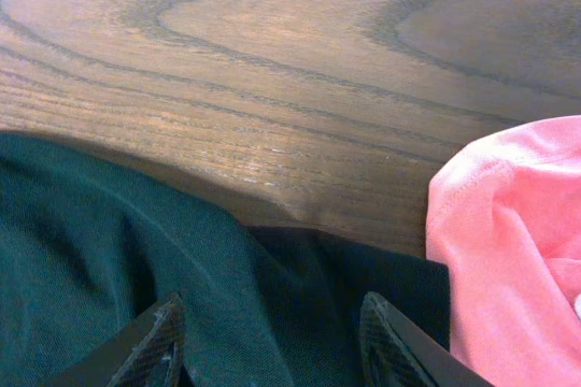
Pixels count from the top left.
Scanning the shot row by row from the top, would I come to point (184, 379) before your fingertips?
No.
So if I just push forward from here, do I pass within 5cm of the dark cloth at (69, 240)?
No.
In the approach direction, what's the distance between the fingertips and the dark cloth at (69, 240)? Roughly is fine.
Along where the gripper points, the separation between its tips and the dark cloth at (69, 240) is 7cm.
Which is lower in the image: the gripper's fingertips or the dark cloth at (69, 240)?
In the image, the gripper's fingertips appear lower than the dark cloth at (69, 240).
